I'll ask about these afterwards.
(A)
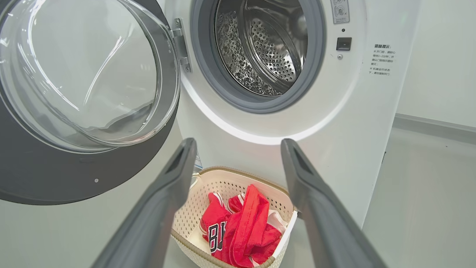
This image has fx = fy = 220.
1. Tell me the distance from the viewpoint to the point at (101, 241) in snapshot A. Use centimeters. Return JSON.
{"value_cm": 57.8}
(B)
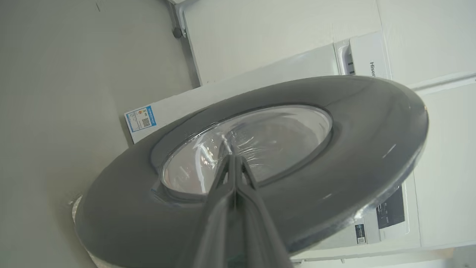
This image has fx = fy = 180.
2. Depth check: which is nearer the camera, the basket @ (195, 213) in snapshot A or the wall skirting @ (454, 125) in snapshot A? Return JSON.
{"value": "basket"}
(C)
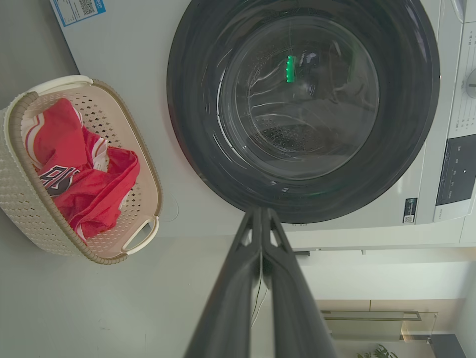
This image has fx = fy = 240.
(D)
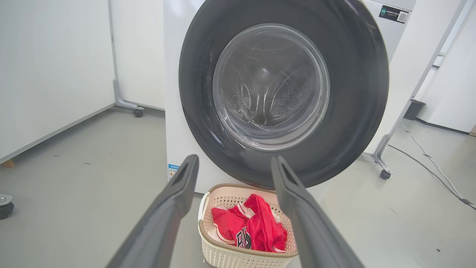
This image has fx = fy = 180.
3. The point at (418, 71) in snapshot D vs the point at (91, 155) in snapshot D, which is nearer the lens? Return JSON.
{"value": "point at (91, 155) in snapshot D"}
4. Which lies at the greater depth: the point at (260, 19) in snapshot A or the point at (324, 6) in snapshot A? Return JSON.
{"value": "point at (260, 19) in snapshot A"}
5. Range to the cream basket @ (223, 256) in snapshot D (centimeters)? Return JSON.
{"value_cm": 43.9}
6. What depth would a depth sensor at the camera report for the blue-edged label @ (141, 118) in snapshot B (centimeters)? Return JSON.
{"value_cm": 61.9}
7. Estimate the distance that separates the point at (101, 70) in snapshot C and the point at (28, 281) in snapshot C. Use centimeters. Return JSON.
{"value_cm": 40.6}
